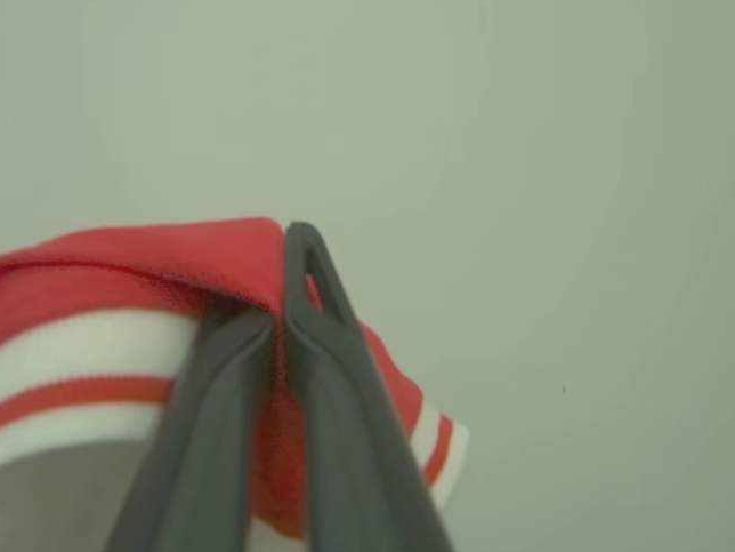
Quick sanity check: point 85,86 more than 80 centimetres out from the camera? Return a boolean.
False

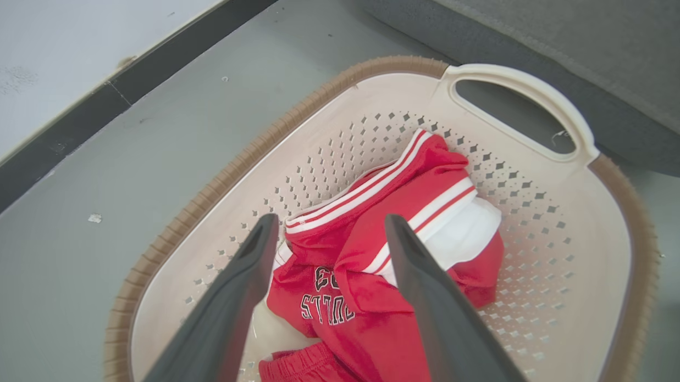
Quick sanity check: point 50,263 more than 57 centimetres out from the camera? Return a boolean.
False

